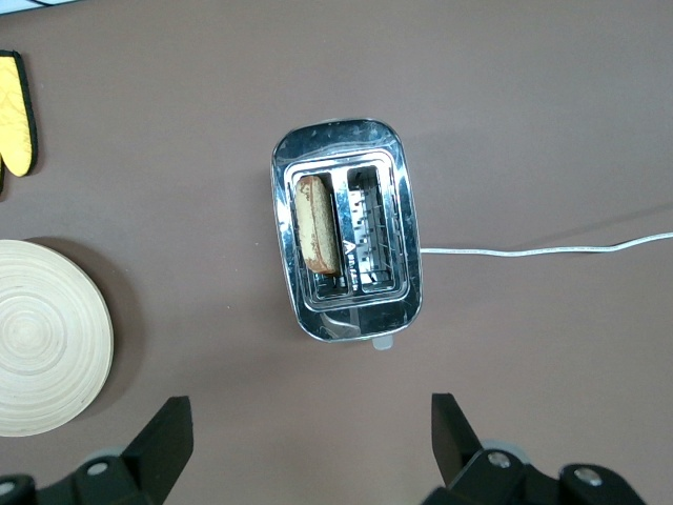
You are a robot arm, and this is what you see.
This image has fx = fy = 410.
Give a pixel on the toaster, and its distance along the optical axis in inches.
column 347, row 231, 17.7 inches
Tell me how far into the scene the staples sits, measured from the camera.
I can't find the staples in this picture.
